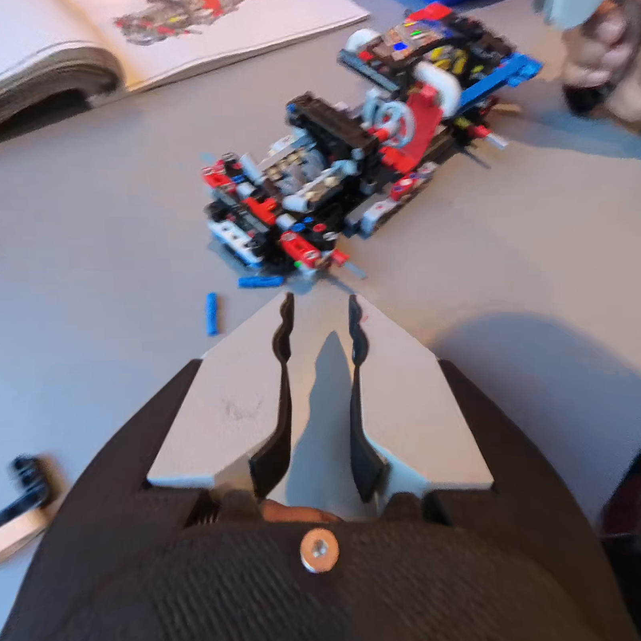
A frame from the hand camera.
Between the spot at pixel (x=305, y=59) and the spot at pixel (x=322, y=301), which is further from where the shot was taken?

The spot at pixel (x=305, y=59)

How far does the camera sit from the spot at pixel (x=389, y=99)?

~191 millimetres

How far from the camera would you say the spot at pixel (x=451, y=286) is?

~198 millimetres

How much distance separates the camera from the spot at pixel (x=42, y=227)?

~193 millimetres

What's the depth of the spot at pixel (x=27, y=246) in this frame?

~187 millimetres

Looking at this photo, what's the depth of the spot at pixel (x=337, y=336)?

~179 millimetres

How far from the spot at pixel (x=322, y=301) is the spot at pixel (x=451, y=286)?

~81 millimetres

